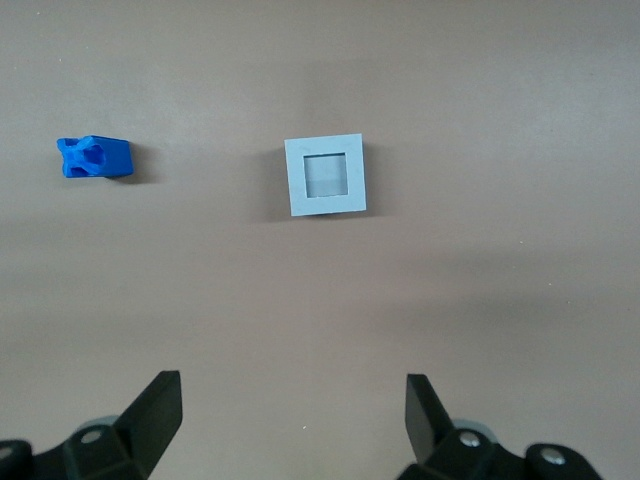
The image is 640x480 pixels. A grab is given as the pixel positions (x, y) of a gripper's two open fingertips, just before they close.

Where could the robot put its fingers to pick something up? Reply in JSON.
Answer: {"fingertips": [[85, 129], [92, 186]]}

